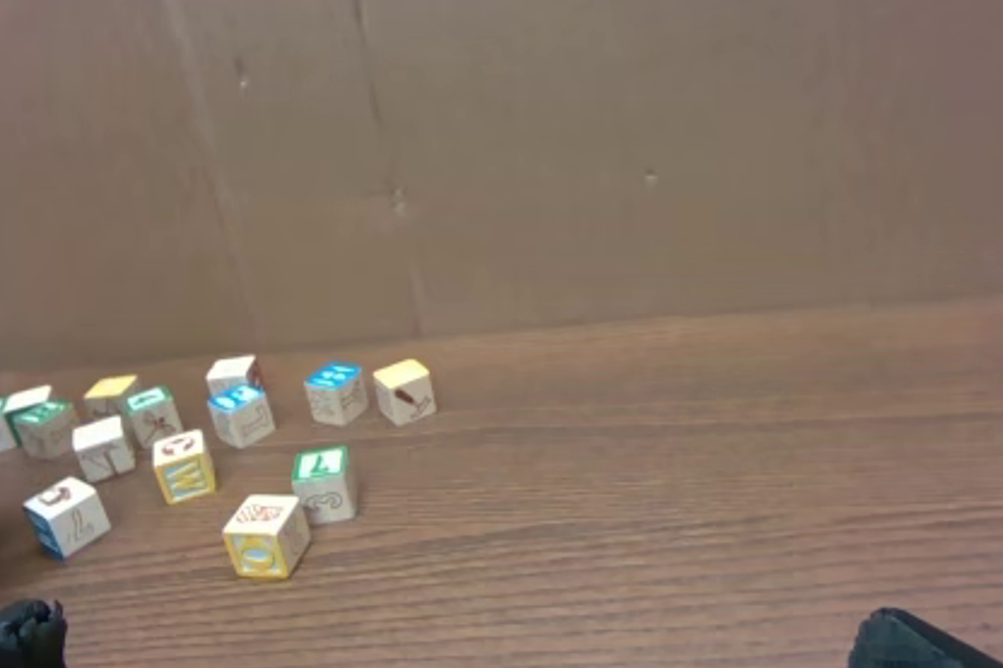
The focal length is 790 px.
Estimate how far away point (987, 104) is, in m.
0.524
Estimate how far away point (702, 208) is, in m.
0.581
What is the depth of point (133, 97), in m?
0.606
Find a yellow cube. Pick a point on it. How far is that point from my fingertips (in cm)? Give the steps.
Where the fingertips would meet: at (475, 645), depth ≈ 9.5 cm
Yellow cube: at (182, 459), depth ≈ 47.1 cm
Ahead = object depth - fingertip depth = 47.1 - 9.5 = 37.6 cm
Right of the fingertips ≈ -17.8 cm
Down from the fingertips ≈ 2.6 cm
Distance = √(ahead² + right² + down²) = √(37.6² + (-17.8)² + 2.6²) = 41.7 cm
